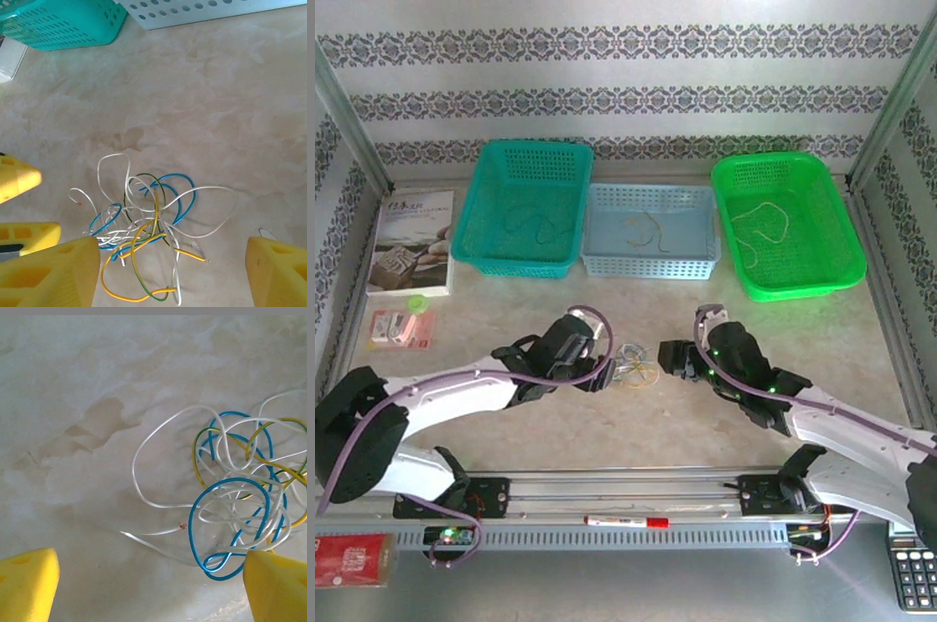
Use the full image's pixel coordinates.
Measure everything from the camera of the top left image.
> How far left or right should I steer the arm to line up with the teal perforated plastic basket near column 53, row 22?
14.1 cm to the left
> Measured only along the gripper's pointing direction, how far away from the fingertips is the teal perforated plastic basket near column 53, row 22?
27.6 cm
